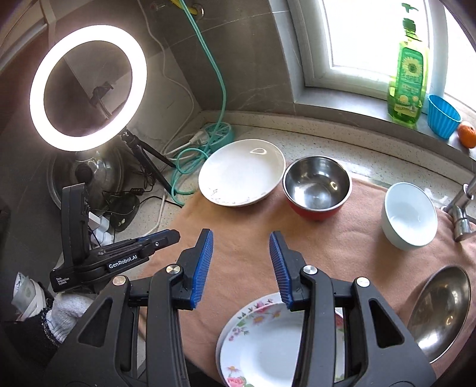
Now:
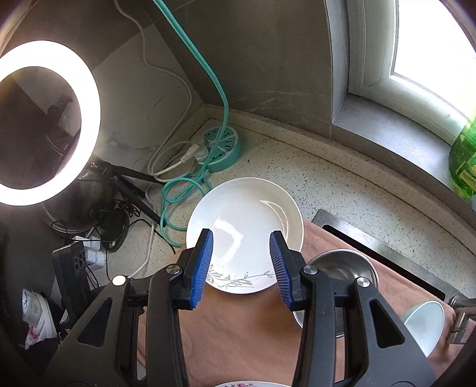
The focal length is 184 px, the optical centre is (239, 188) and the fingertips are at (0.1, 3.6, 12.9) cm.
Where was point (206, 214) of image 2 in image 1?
[213, 167]
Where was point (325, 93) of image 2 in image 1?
[286, 81]
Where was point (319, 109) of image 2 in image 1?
[285, 94]
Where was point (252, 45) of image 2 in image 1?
[238, 58]
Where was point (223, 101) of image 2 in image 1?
[223, 91]
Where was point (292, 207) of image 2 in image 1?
[279, 154]
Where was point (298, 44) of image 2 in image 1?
[265, 54]
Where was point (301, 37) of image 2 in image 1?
[266, 49]
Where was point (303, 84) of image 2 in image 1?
[271, 78]
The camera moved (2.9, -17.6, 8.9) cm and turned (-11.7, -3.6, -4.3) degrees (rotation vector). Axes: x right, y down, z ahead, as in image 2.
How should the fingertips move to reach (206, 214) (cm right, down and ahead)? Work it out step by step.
Same point in image 1: (213, 167)
Lens distortion: small
Without the rotation = (213, 167) rotated by (11.7, 3.6, 4.3) degrees = (227, 126)
Parallax in y = 126 − 214 = -88 px
Pixels from centre = 126 − 188 = -62 px
Depth = (focal length × move down − pixels from centre × move ahead) / parallax = (184 × (-17.6) − (-62) × 8.9) / (-88) = (-3238.4 − (-551.8)) / (-88) = -2686.6 / (-88) = 30.5 cm
Right of the camera = (x − centre x) × depth / focal length = (206 − 239) × 30.5 / 184 = -5.5 cm
Down from the camera = (y − centre y) × depth / focal length = (214 − 188) × 30.5 / 184 = 4.3 cm
Offset = (right, down, depth) − fingertips = (-5.5, 4.3, 30.5) − (0.1, 3.6, 12.9) = (-5.6, 0.7, 17.6) cm
Between the fingers? no
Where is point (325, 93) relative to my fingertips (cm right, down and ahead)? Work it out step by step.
Same point in image 1: (286, 81)
Lens distortion: too large to triangulate
Estimated depth ≈ 22.1 cm
Right of the camera ≈ 12.5 cm
Down from the camera ≈ -13.9 cm
Offset = (right, down, depth) − fingertips = (12.5, -13.9, 22.1) − (0.1, 3.6, 12.9) = (12.4, -17.5, 9.2) cm
Between the fingers? no
